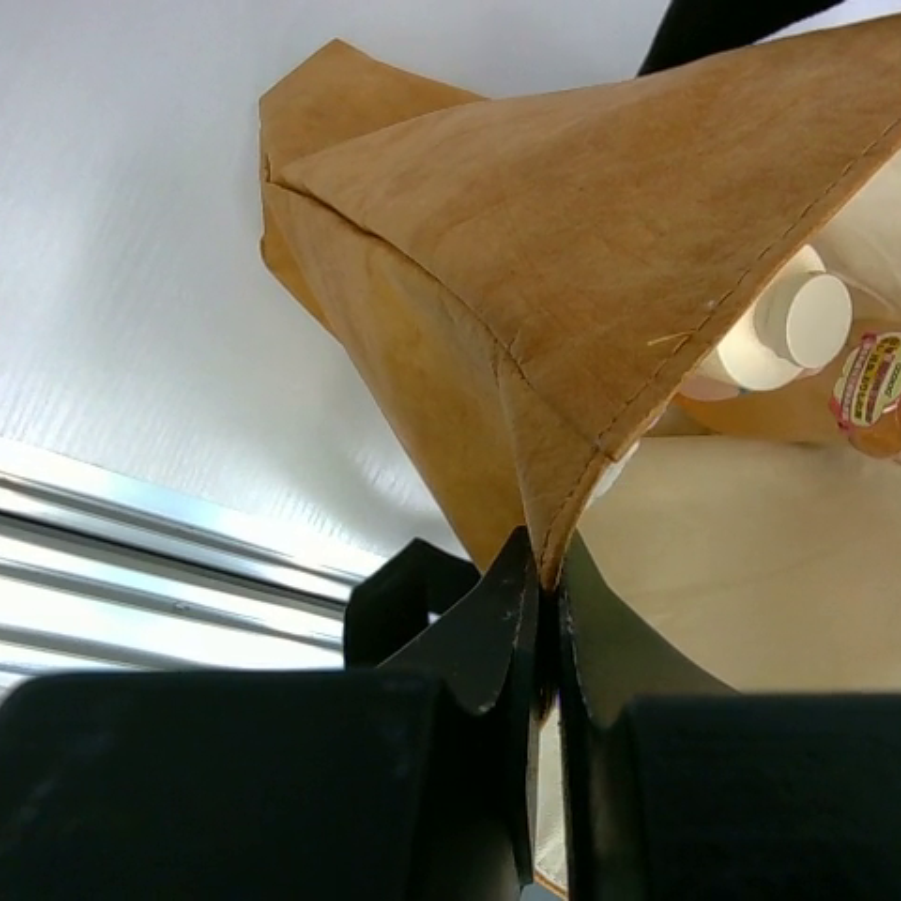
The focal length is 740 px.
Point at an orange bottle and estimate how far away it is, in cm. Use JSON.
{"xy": [888, 395], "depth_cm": 31.9}
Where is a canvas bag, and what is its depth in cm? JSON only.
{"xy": [524, 263], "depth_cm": 14.8}
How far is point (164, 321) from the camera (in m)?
0.322
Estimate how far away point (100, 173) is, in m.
0.296
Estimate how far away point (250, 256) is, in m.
0.332
